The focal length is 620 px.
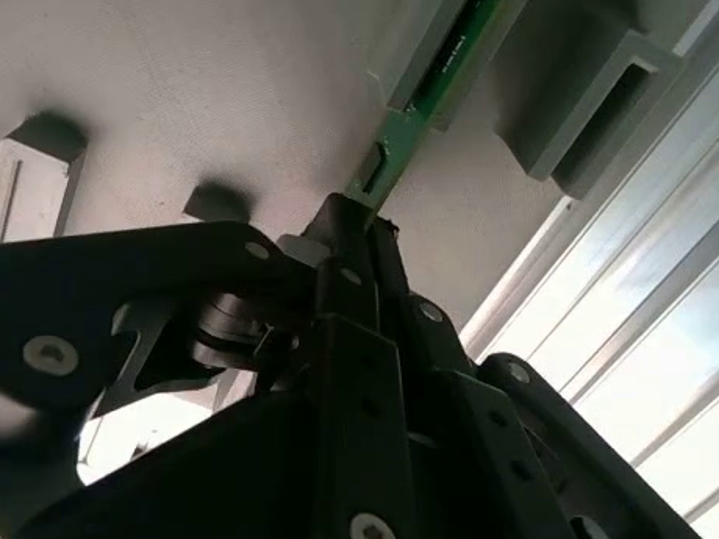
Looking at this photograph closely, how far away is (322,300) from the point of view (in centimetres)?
11.0

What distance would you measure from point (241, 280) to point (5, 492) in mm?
52

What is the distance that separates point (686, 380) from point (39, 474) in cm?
20.5

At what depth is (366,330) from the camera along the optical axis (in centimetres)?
10.2

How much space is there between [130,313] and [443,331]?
0.06 metres

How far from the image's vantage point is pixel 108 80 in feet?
0.49

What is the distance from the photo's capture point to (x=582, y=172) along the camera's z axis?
141mm

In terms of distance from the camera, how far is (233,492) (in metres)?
0.07

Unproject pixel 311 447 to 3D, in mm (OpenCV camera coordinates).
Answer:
(-6, 22, 76)

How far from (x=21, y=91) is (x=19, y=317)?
100 mm

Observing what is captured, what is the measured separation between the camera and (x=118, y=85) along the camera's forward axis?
0.489ft

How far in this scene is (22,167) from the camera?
15.0 cm

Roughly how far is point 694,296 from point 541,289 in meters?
0.05

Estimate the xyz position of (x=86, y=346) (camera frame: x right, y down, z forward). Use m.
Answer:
(-0.035, 0.010, 0.077)

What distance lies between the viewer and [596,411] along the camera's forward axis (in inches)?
8.65

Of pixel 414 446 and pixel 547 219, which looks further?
pixel 547 219

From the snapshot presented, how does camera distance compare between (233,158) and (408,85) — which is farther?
(233,158)

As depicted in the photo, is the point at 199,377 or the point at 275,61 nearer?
the point at 199,377

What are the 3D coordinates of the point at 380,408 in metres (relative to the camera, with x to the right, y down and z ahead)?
(0.003, 0.019, 0.086)

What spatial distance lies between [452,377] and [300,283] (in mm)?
35

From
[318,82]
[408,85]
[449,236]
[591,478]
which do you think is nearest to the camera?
[591,478]

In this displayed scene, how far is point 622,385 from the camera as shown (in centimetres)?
21.3

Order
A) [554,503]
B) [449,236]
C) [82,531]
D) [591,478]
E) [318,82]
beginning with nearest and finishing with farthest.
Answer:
[82,531] < [554,503] < [591,478] < [318,82] < [449,236]
